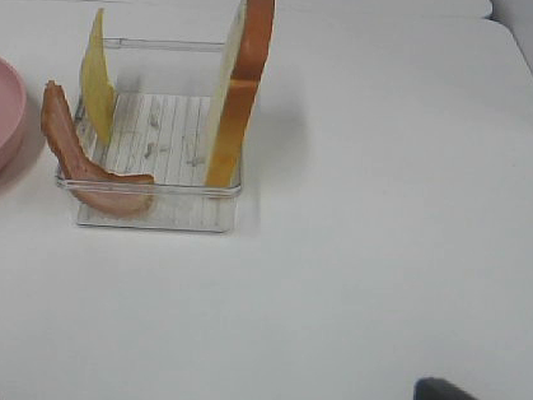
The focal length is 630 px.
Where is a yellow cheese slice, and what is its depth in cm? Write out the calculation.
Pixel: (96, 88)
Edge pixels: (89, 36), (106, 144)
Span in the image = sqrt((106 - 89)**2 + (144 - 36)**2) = 109 px
Actual span ~ 8.6 cm
Depth = focal length * actual span / span in the image = 630 * 8.6 / 109 = 49.7 cm
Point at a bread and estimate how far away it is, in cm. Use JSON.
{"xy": [248, 37], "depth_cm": 42.2}
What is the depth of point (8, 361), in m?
0.408
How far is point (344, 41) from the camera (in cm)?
65.0
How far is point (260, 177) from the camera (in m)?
0.521
